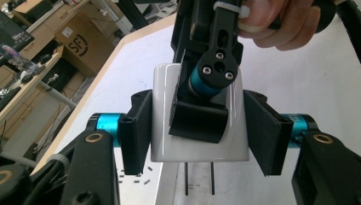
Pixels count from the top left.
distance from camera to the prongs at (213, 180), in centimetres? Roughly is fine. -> 18 centimetres.
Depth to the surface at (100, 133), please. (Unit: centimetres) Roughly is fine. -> 7 centimetres.
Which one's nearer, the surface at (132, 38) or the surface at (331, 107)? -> The surface at (331, 107).
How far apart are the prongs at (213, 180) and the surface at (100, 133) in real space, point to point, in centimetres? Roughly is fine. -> 14 centimetres.
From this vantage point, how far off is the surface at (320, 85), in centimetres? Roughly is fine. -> 18 centimetres.
